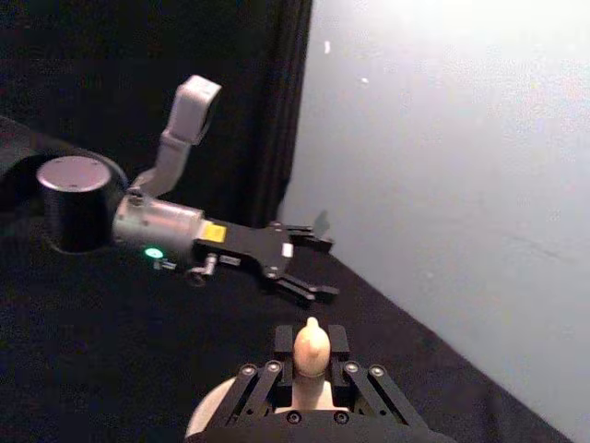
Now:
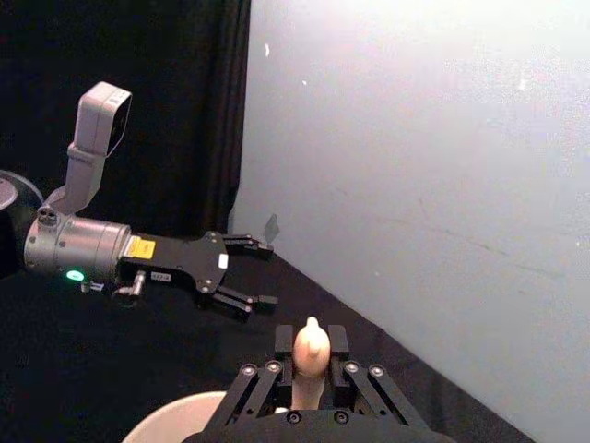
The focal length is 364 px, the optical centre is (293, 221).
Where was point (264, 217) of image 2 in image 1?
[314, 211]
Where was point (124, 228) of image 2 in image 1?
[199, 212]
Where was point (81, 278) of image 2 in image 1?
[159, 255]
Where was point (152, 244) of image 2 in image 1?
[223, 229]
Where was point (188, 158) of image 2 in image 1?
[243, 151]
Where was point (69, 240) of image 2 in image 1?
[152, 220]
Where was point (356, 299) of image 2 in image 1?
[406, 298]
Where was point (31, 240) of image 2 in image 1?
[120, 217]
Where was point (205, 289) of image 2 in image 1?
[271, 275]
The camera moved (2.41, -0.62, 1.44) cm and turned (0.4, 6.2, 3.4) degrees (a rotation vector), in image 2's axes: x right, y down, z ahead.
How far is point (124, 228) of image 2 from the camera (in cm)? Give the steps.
In image 1: (199, 212)
Lens distortion: small
With the camera's turn undone = (199, 212) rotated by (-0.4, -6.2, -3.4) degrees = (155, 221)
Parallax in x = 155 - 124 = 31 px
Pixels from centre = 155 - 293 = -138 px
Depth = (focal length · move right - pixels from centre · move ahead) / parallax = (364 · 2.41 - (-138) · 1.44) / 31 = (877.24 - (-198.72)) / 31 = 1075.96 / 31 = 34.7 cm
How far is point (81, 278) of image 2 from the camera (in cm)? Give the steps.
In image 1: (159, 255)
Lens distortion: small
With the camera's turn undone = (159, 255) rotated by (-0.4, -6.2, -3.4) degrees = (115, 269)
Parallax in x = 115 - 81 = 34 px
Pixels from centre = 115 - 293 = -178 px
Depth = (focal length · move right - pixels from centre · move ahead) / parallax = (364 · 2.41 - (-178) · 1.44) / 34 = (877.24 - (-256.32)) / 34 = 1133.56 / 34 = 33.3 cm
